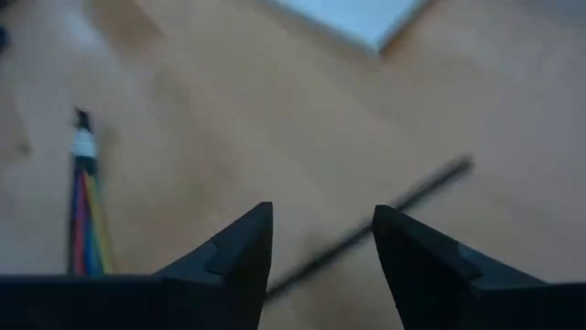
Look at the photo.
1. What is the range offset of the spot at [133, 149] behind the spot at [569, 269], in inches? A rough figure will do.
That's about 3 inches.
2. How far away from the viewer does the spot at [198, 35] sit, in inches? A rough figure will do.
8 inches from the camera.
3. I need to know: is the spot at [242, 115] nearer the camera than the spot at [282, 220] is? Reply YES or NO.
NO.
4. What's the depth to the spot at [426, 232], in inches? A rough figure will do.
Roughly 3 inches.
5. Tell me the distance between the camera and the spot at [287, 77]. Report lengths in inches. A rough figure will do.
Its depth is about 7 inches.
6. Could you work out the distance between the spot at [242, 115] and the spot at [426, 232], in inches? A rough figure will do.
Roughly 5 inches in a straight line.
